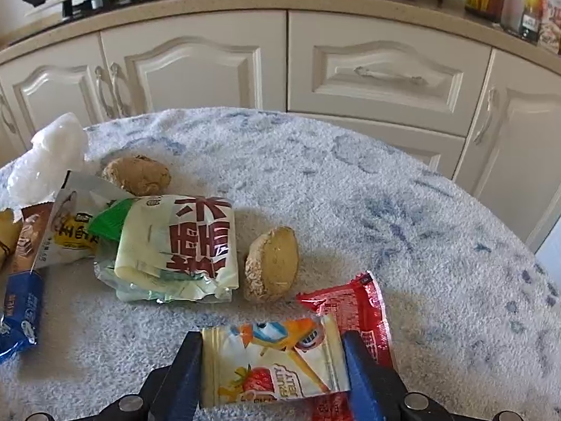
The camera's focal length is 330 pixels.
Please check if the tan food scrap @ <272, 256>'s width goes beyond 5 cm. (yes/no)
no
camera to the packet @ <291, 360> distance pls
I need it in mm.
109
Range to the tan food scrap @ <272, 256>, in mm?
142
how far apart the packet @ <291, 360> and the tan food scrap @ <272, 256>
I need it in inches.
1.9
